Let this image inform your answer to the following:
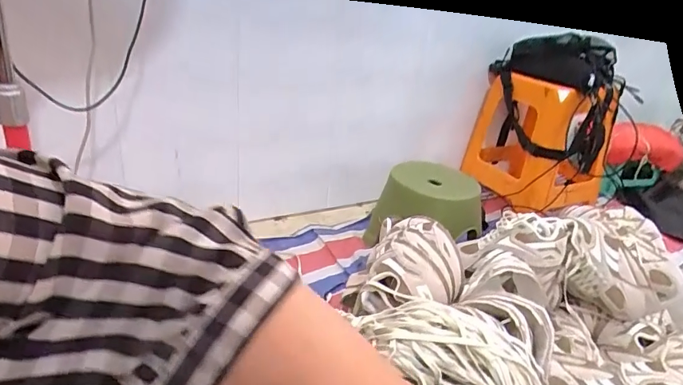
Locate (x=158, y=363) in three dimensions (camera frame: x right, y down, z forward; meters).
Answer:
(-0.087, 0.081, 0.218)

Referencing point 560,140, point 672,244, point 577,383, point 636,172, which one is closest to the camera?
point 577,383

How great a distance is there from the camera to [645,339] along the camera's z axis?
0.936m

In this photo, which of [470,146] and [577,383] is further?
[470,146]

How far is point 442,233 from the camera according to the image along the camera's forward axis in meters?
0.825

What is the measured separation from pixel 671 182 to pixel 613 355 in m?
1.380

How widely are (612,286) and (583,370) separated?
21.8cm

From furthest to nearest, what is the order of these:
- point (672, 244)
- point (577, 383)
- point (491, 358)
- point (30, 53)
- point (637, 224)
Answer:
1. point (672, 244)
2. point (637, 224)
3. point (30, 53)
4. point (577, 383)
5. point (491, 358)

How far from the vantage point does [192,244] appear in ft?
0.708

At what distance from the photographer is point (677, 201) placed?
6.372 ft

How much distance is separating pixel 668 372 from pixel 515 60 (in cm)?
99.5

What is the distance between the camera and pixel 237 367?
0.208 metres

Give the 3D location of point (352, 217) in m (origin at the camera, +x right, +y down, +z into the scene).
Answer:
(0.040, 0.094, 1.720)

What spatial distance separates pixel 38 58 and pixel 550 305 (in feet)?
4.047

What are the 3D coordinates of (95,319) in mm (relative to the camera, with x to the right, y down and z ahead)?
(-103, 53, 193)

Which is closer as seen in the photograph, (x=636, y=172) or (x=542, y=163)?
(x=542, y=163)

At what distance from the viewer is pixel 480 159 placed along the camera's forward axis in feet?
5.551

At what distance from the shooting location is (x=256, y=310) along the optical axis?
212 millimetres

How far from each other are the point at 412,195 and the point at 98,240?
1213 millimetres

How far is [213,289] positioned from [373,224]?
125.6cm

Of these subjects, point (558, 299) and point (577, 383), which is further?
point (558, 299)

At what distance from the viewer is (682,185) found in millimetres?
1930

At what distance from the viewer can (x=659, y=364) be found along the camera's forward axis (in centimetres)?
85.2
